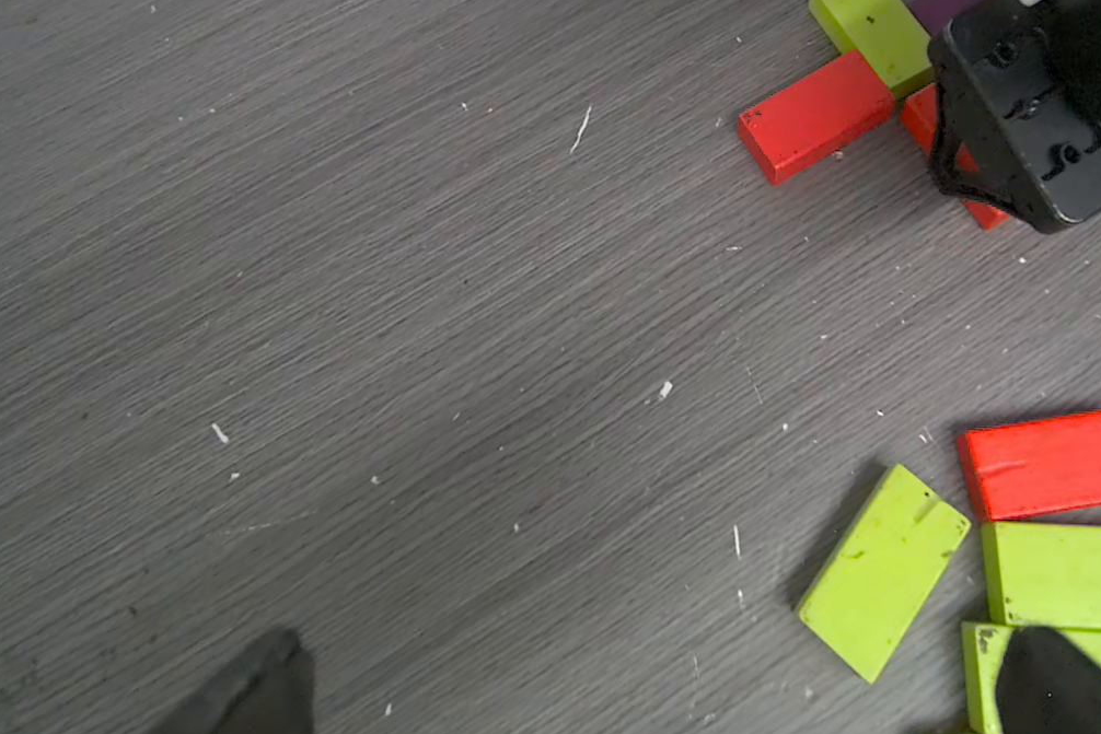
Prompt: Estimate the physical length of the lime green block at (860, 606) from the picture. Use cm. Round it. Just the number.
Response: 6

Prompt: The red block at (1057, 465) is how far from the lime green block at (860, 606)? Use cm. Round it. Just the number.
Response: 8

